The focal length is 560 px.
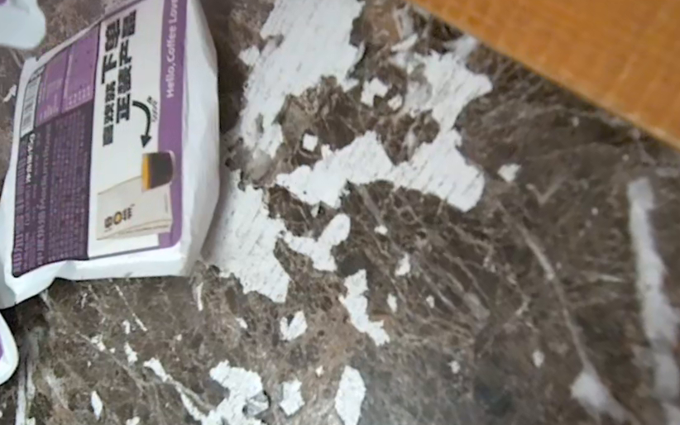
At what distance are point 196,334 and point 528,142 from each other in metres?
0.11

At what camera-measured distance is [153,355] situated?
18.1 centimetres

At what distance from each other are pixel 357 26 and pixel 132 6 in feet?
0.27

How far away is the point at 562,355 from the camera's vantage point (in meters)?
0.11

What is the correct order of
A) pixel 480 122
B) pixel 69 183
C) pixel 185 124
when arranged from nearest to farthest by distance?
1. pixel 480 122
2. pixel 185 124
3. pixel 69 183

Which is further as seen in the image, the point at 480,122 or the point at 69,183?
the point at 69,183

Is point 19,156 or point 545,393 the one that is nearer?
point 545,393

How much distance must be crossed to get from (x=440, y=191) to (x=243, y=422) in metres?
0.08

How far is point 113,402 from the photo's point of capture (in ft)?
0.61

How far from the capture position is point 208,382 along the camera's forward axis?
0.17 meters

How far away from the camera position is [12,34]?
150 millimetres

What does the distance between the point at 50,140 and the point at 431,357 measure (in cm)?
15.8

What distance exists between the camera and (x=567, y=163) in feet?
0.40

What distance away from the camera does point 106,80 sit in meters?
0.20

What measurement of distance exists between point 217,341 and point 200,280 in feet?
0.06

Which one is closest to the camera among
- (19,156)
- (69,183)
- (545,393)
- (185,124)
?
(545,393)

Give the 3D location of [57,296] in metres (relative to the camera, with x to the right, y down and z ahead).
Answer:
(-0.107, 0.031, 0.215)

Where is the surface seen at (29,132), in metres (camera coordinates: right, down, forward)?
(-0.117, -0.027, 0.221)

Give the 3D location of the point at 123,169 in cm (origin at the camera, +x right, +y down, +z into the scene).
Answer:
(-6.7, -1.1, 18.0)

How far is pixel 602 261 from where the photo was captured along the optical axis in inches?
4.50

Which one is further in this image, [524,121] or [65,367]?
[65,367]

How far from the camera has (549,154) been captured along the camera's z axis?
0.411 ft
